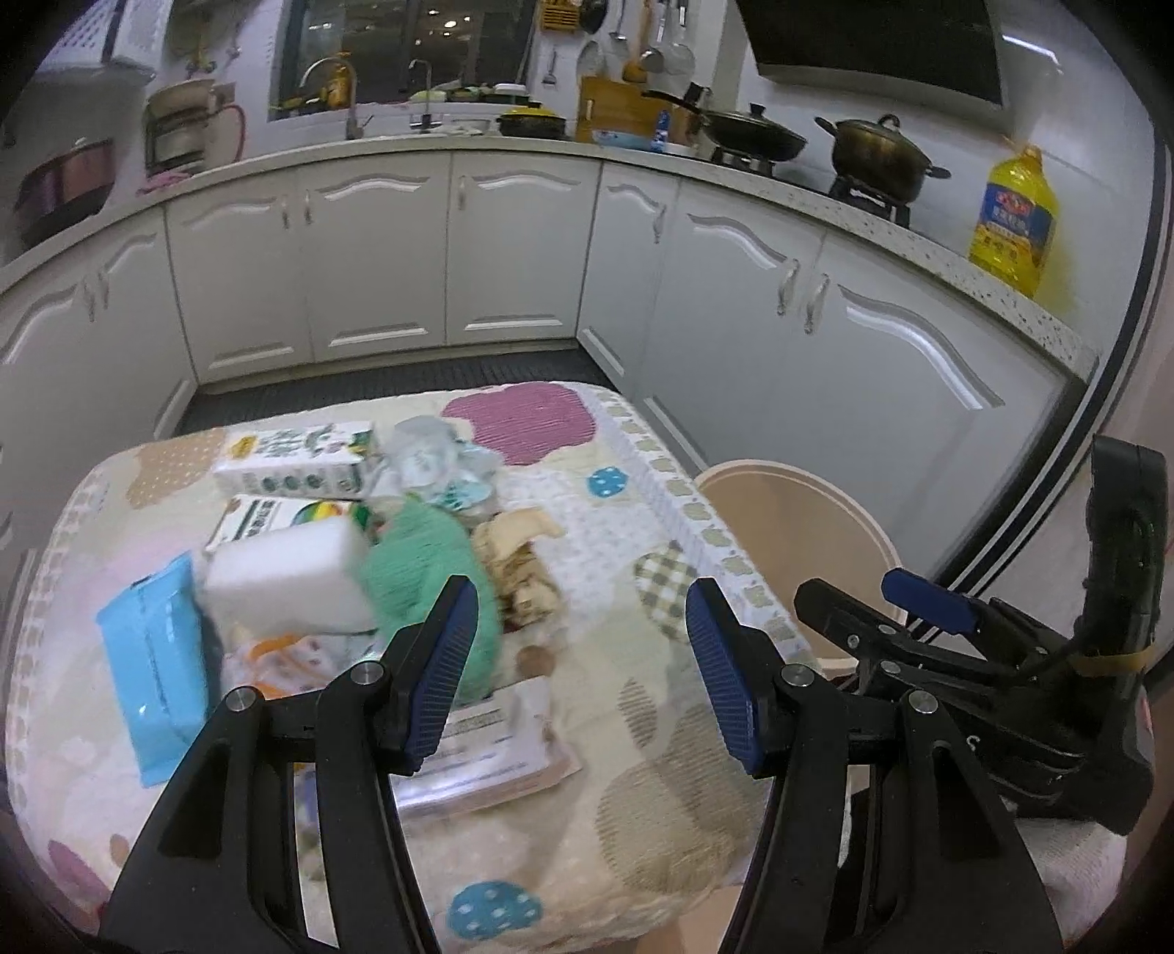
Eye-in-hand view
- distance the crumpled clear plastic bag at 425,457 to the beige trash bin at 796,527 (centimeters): 45.1
